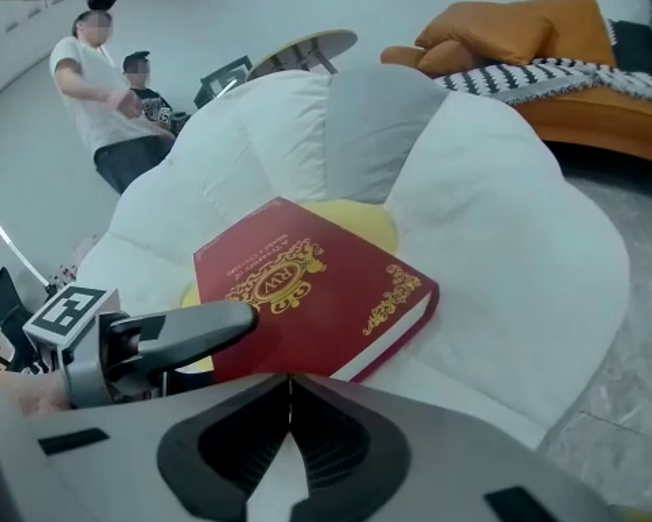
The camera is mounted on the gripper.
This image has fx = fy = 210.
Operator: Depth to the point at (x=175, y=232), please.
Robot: 14.9in
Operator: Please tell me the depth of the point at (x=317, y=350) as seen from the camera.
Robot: 5.0in
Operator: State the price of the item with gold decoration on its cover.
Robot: I can't tell its price from the photo.
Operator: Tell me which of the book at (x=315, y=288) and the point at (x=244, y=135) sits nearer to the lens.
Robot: The book at (x=315, y=288)
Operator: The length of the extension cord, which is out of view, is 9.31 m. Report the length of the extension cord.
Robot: The extension cord is 9.31 m long.
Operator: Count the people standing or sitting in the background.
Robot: There are two people in the background.
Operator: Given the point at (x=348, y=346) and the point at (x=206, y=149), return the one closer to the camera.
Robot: The point at (x=348, y=346)
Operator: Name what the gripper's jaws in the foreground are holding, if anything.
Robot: Nothing, they are empty.
